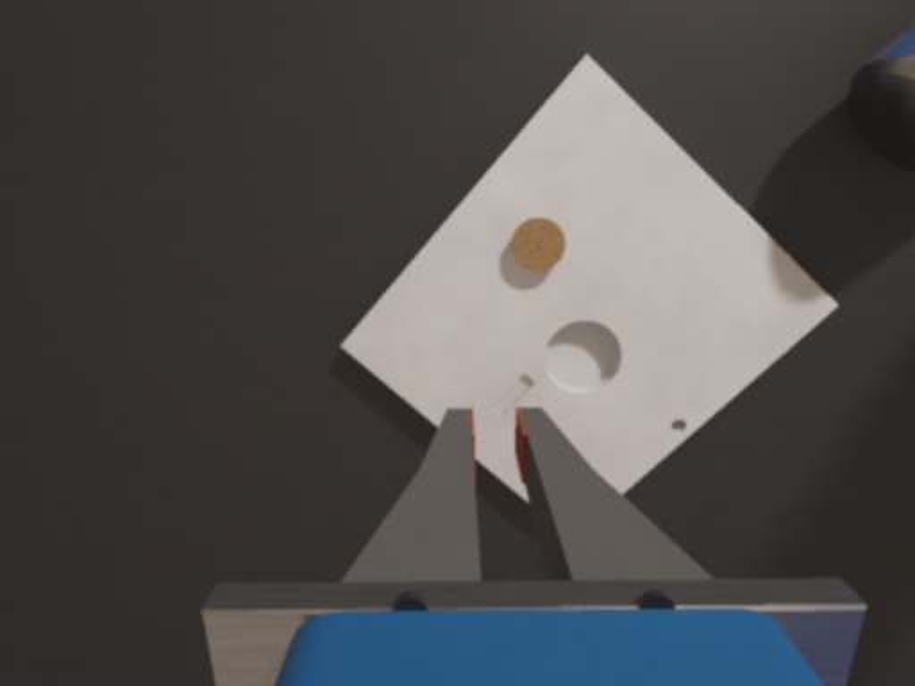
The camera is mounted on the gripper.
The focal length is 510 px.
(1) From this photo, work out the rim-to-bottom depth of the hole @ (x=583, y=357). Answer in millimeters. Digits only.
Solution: 11
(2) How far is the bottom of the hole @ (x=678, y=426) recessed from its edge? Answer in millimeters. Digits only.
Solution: 8
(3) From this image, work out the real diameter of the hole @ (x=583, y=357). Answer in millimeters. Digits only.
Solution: 44
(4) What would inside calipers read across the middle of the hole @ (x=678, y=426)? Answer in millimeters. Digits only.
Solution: 9
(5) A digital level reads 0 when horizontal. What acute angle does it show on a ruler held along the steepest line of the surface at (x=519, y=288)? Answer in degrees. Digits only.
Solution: 0
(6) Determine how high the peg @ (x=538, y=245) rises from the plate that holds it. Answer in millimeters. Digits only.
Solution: 7
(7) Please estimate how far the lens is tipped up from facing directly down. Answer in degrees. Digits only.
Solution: 16
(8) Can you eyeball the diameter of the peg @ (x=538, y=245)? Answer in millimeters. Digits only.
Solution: 28
